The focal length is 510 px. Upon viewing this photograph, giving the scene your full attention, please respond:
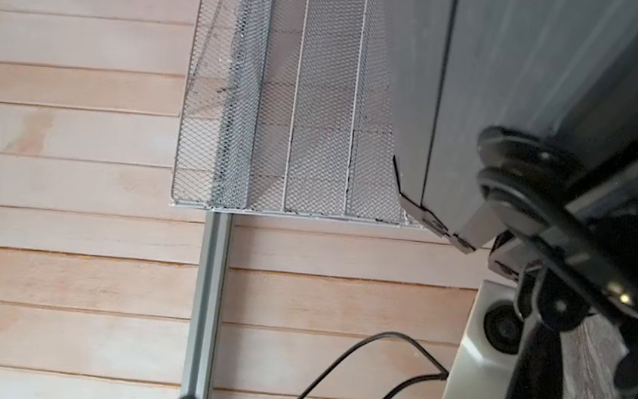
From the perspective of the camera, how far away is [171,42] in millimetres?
734

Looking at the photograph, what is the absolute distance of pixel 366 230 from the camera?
0.663 meters

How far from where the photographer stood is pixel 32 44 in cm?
78.4

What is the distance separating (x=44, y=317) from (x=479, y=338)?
27.10 inches

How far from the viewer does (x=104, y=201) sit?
2.441ft

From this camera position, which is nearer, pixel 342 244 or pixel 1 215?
pixel 342 244

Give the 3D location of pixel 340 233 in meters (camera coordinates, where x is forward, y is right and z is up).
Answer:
(0.671, 0.031, -0.038)

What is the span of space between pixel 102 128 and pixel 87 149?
0.107ft

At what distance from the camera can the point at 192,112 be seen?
2.065 feet

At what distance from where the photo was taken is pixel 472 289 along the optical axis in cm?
62.5

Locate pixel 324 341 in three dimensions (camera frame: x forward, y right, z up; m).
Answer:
(0.669, 0.012, -0.162)

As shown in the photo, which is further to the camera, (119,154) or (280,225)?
(119,154)

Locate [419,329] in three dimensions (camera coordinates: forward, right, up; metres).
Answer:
(0.641, 0.129, -0.149)

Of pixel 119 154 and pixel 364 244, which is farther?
pixel 119 154

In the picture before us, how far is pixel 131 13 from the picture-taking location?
751 millimetres

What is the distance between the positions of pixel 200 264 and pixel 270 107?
8.18 inches

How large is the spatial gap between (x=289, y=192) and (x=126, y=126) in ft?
0.886

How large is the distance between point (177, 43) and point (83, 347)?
38.6 centimetres

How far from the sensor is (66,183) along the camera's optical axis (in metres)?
0.758

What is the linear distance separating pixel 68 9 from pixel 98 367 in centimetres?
45.8

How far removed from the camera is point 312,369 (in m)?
0.671
